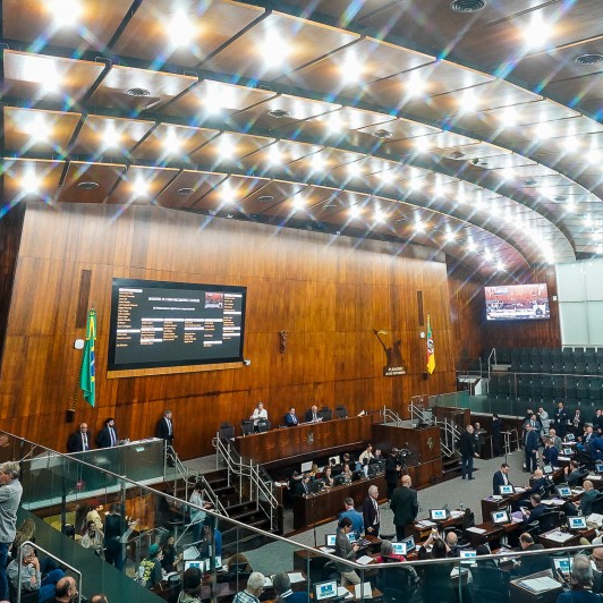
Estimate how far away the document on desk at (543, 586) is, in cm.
514.8
